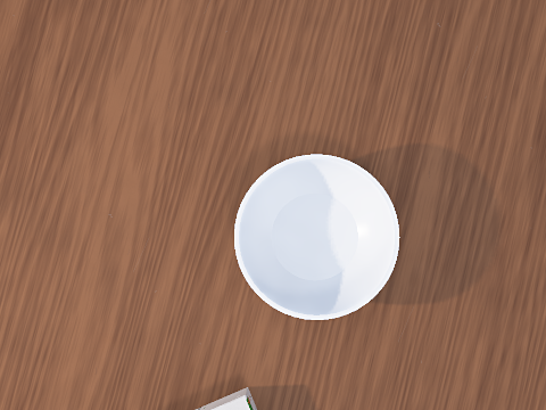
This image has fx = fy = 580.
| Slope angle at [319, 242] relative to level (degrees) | 0 |
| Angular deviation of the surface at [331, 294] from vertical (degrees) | 44 |
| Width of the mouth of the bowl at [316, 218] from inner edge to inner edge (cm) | 11.4 |
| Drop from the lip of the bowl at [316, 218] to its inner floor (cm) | 3.5 |
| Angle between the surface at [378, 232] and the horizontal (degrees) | 50 |
